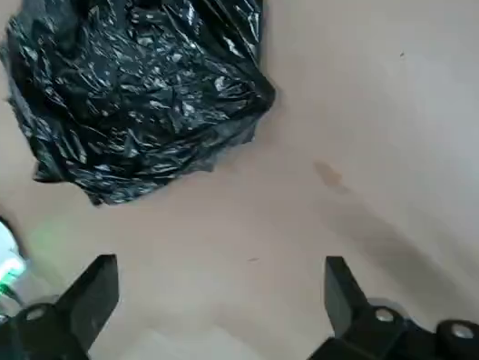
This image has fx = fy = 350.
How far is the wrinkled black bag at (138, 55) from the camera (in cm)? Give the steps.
True size: about 33.0 cm
Edges: (7, 73), (260, 39)
Size in the image = sqrt((260 - 7)^2 + (73 - 39)^2) = 255 px
Depth = focal length * true size / size in the image = 350 * 33.0 / 255 = 45.3 cm
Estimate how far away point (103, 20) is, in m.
0.450
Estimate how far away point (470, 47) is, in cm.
42.7
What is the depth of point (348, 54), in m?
0.444
